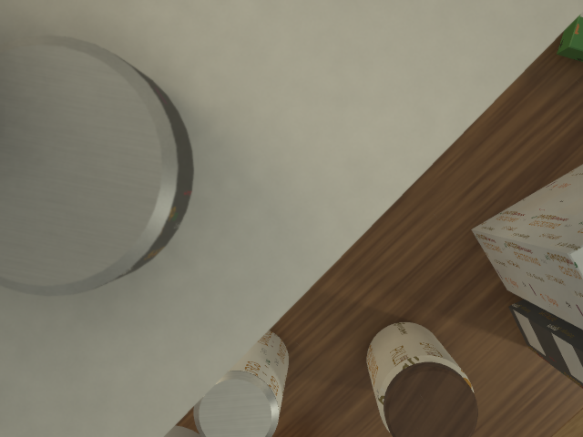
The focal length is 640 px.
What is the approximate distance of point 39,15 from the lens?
0.778 feet

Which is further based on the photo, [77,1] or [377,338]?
[377,338]

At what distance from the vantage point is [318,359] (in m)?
0.522

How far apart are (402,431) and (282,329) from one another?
0.157 m

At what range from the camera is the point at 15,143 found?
0.204 m

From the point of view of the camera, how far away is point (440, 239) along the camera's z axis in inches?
20.22

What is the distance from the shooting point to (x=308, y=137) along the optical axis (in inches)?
9.24

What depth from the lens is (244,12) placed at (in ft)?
0.767

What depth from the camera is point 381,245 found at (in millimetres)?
516

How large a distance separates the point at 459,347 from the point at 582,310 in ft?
0.599

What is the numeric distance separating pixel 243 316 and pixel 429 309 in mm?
309

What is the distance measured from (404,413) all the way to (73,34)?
28.5cm

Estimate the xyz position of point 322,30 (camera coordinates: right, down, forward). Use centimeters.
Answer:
(1.1, -6.9, 23.3)

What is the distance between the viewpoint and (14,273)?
206 mm

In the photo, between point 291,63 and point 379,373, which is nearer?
point 291,63

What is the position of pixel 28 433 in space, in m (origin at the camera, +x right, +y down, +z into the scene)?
(-0.101, 0.082, 0.244)

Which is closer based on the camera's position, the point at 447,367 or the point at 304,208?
the point at 304,208
